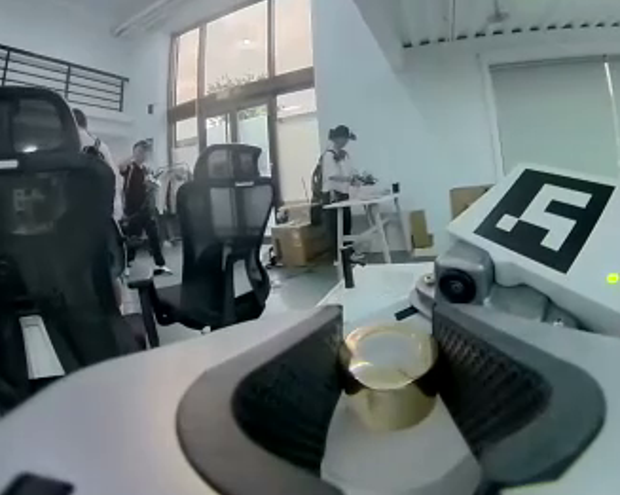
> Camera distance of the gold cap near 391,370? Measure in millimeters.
The gold cap near 391,370 sits about 100 millimeters away.
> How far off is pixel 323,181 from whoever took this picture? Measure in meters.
It's roughly 3.082 meters from the lens.
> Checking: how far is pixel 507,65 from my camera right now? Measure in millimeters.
2318 millimeters.
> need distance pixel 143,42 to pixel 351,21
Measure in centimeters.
Estimated: 413.4 centimeters.
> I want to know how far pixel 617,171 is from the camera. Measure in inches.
About 82.8 inches from the camera.
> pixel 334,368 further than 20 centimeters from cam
Nope
